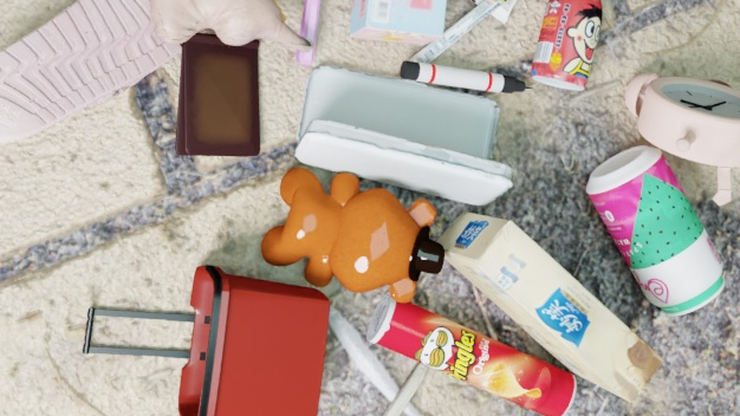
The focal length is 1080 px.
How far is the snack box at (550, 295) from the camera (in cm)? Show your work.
Edges: (454, 220), (644, 391)
Actual span ≈ 25.0 cm
Apparent span = √((644 - 454)² + (391 - 220)²) = 256 px
Distance = focal length · actual span / apparent span = 1080 · 25.0 / 256 = 105.5 cm
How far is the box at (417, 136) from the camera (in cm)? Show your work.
Edges: (300, 122), (512, 170)
Actual span ≈ 21.2 cm
Apparent span = √((512 - 300)² + (170 - 122)²) = 217 px
Distance = focal length · actual span / apparent span = 1080 · 21.2 / 217 = 105.5 cm
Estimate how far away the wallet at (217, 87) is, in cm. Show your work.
Edges: (211, 34), (211, 155)
Actual span ≈ 11.6 cm
Apparent span = 155 - 34 = 121 px
Distance = focal length · actual span / apparent span = 1080 · 11.6 / 121 = 103.5 cm
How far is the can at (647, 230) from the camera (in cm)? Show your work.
Edges: (612, 155), (700, 308)
Actual span ≈ 18.4 cm
Apparent span = √((700 - 612)² + (308 - 155)²) = 177 px
Distance = focal length · actual span / apparent span = 1080 · 18.4 / 177 = 112.3 cm
